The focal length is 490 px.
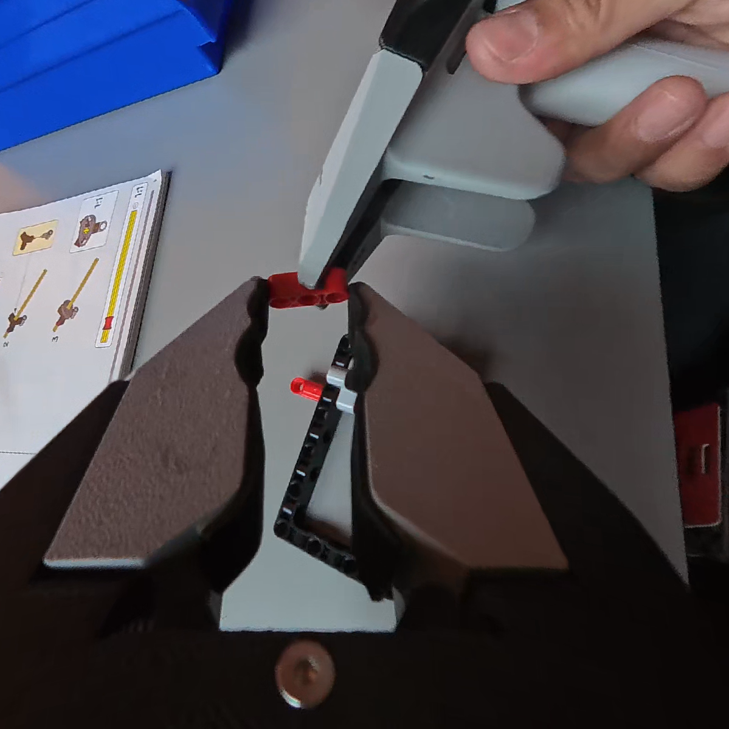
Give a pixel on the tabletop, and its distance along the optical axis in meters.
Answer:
(517,354), 0.194 meters

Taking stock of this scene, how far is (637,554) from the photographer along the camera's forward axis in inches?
2.82

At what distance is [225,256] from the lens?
0.26 metres

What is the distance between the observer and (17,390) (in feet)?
0.94

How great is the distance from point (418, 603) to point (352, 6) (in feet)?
1.07

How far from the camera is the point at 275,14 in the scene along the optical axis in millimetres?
303

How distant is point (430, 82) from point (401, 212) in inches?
1.52

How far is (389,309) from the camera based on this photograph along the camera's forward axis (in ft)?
0.39

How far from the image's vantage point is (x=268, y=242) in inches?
9.99

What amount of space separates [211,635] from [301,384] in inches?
6.36

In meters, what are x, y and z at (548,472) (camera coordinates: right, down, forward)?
(0.028, 0.016, 0.081)

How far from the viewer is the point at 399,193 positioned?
0.523 feet

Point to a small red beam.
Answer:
(306, 293)

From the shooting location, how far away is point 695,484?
20.9 cm

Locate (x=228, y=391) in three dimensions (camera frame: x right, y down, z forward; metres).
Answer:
(-0.026, 0.005, 0.090)
